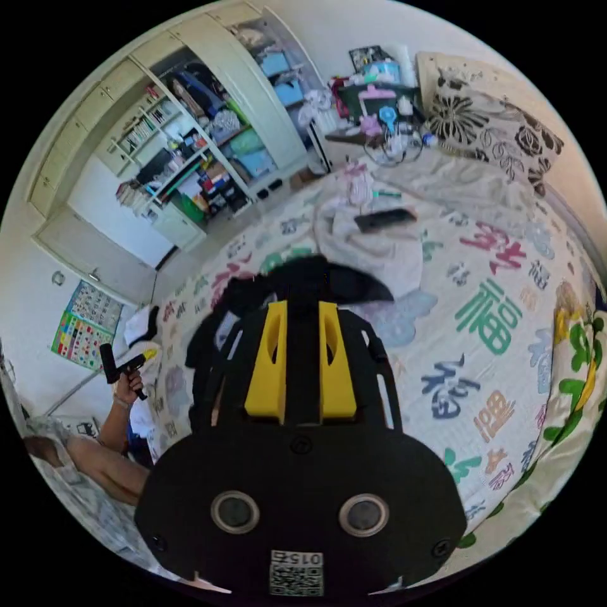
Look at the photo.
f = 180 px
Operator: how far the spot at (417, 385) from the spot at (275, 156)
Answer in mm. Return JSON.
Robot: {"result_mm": 2329}
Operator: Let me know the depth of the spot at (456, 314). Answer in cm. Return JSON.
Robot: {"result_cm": 28.4}
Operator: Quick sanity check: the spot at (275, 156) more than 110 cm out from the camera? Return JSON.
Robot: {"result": true}
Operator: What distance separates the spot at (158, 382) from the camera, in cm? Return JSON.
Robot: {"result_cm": 57.0}
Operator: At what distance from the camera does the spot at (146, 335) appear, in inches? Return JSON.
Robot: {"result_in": 27.8}
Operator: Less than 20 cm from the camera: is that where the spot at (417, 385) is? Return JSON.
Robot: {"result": false}
